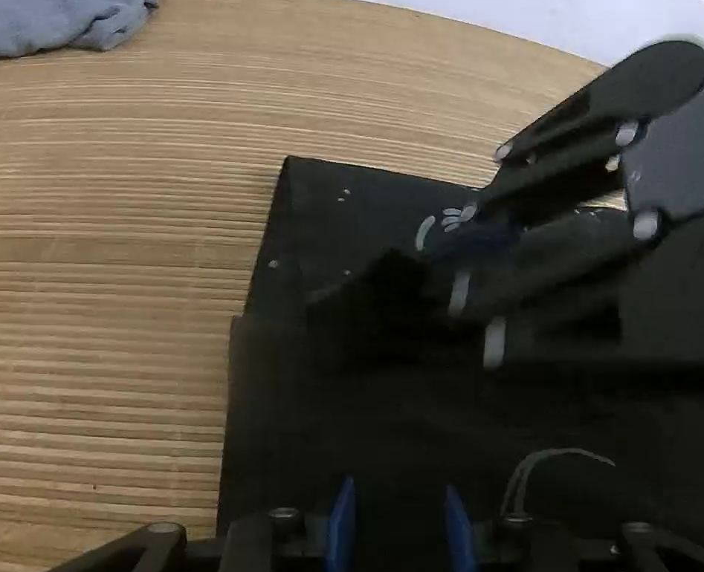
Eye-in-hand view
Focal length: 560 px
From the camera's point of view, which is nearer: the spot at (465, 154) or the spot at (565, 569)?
spot at (565, 569)

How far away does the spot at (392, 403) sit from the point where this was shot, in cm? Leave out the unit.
19.2

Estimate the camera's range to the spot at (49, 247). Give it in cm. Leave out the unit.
22.2

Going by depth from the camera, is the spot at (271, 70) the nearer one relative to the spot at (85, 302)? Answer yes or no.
no

